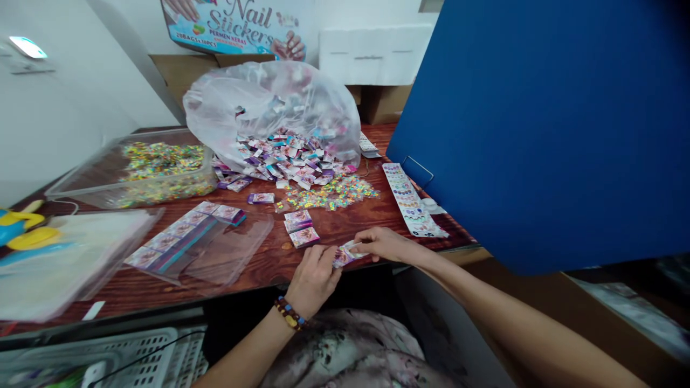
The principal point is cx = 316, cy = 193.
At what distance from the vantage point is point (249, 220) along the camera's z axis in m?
0.478

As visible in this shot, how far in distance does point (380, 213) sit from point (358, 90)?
3.019ft

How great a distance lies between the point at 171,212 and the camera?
507 mm

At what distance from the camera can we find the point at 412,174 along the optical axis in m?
0.580

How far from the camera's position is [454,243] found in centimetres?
40.1

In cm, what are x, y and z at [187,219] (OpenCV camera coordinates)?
(-31.2, 8.5, 41.1)

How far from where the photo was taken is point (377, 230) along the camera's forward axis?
29.1cm

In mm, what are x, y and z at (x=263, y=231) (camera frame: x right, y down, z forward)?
(-137, 133, 440)

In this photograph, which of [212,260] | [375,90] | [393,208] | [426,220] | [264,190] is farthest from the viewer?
[375,90]

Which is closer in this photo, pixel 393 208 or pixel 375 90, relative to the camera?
pixel 393 208

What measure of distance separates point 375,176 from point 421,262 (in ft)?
1.459

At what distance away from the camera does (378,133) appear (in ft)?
3.158

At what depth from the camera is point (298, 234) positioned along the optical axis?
38.8 cm

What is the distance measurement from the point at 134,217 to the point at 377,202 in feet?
2.240

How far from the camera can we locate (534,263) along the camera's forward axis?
46.3 cm

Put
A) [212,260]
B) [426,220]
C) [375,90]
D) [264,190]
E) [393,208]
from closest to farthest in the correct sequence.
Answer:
[212,260], [426,220], [393,208], [264,190], [375,90]

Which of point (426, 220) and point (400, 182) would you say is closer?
point (426, 220)

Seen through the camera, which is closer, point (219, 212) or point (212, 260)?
point (212, 260)

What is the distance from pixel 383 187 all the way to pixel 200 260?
1.859 ft

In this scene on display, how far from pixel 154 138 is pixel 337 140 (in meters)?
0.757

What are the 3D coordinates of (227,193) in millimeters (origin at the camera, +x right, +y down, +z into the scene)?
(-289, 5, 551)

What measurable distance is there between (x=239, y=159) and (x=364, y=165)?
17.97 inches

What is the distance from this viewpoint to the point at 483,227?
0.498 meters
